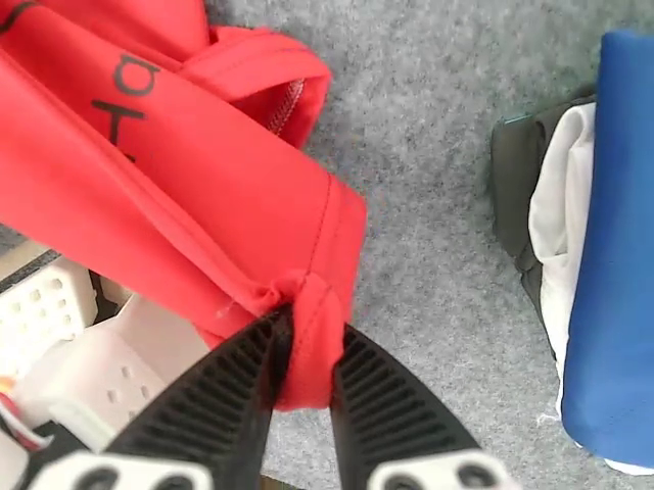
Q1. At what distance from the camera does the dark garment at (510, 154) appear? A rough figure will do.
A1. About 0.18 m

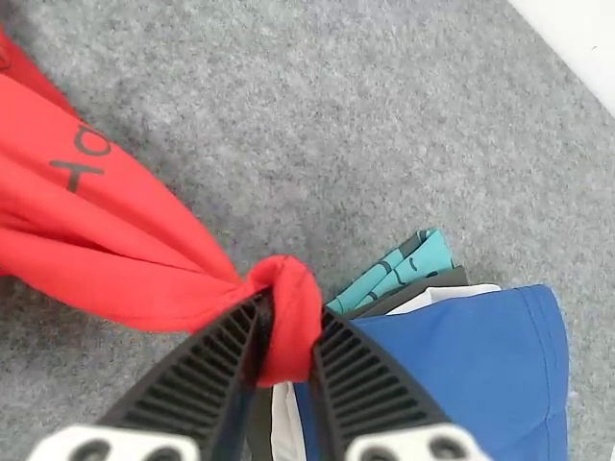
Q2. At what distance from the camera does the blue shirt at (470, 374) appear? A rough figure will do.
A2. About 0.24 m

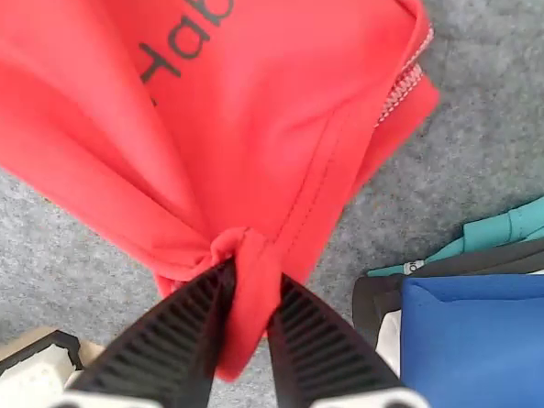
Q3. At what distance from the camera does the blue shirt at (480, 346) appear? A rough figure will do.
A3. About 0.15 m

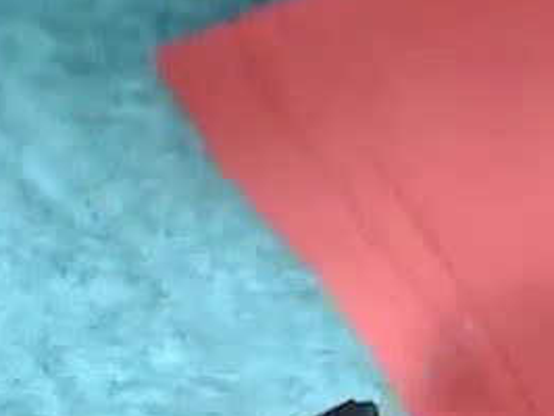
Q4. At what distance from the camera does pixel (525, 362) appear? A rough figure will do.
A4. About 0.13 m

